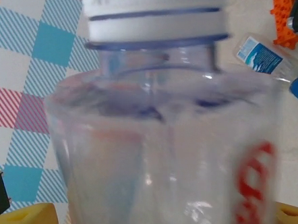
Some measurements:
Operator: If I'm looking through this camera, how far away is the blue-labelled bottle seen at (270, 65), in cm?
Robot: 41.1 cm
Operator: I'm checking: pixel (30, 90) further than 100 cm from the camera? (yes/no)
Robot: no
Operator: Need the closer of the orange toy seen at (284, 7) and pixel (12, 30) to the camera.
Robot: the orange toy seen at (284, 7)
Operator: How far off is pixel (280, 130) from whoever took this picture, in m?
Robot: 0.433 m
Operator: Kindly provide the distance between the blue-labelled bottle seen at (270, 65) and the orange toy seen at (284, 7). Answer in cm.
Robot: 12.4 cm
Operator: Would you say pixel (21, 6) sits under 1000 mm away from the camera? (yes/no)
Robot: yes
